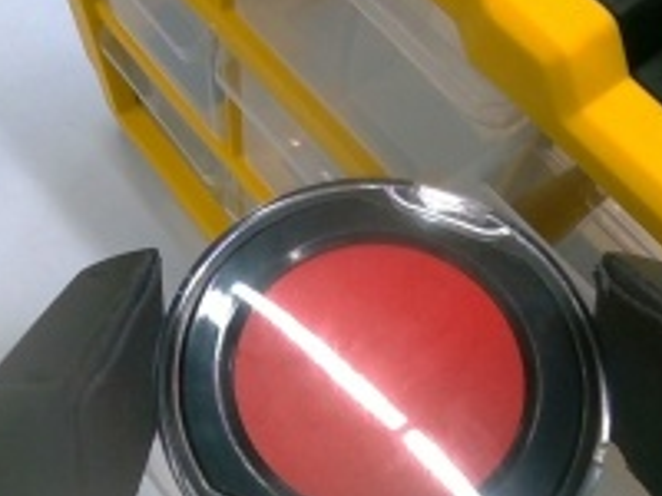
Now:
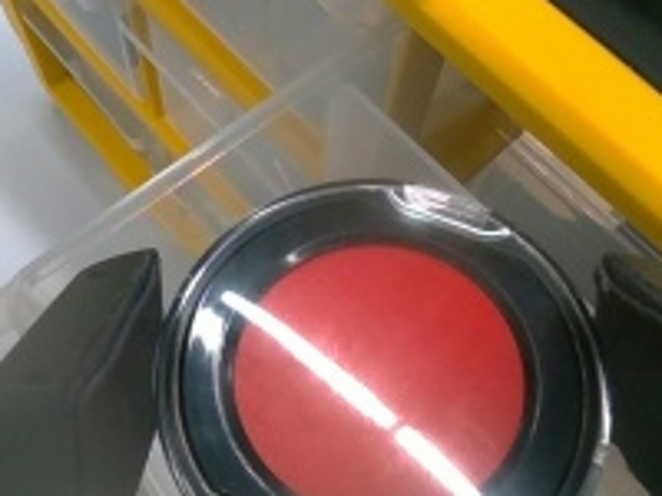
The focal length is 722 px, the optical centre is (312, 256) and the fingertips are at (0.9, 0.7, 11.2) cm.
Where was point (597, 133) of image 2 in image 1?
out of view
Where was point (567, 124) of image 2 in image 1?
out of view
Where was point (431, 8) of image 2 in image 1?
[574, 126]
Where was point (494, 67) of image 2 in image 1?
[630, 184]
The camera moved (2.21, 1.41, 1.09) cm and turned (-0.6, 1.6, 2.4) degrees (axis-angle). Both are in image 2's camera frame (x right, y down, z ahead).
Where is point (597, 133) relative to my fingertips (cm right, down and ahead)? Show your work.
Same point in image 1: out of view, so can't triangulate
Depth ≈ 10.7 cm
Right of the camera = (x - centre x) * depth / focal length = (597 - 312) * 10.7 / 722 = 4.2 cm
Down from the camera = (y - centre y) * depth / focal length = (133 - 256) * 10.7 / 722 = -1.8 cm
From the fingertips = (right, down, depth) - fingertips = (4.2, -1.8, 10.7) - (0.9, 0.7, 11.2) = (3.3, -2.5, -0.5) cm
Between the fingers? no
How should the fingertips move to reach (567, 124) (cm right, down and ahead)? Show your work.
Same point in image 1: out of view, so can't triangulate
Depth ≈ 10.9 cm
Right of the camera = (x - centre x) * depth / focal length = (567 - 312) * 10.9 / 722 = 3.8 cm
Down from the camera = (y - centre y) * depth / focal length = (124 - 256) * 10.9 / 722 = -2.0 cm
From the fingertips = (right, down, depth) - fingertips = (3.8, -2.0, 10.9) - (0.9, 0.7, 11.2) = (2.9, -2.7, -0.3) cm
Between the fingers? no
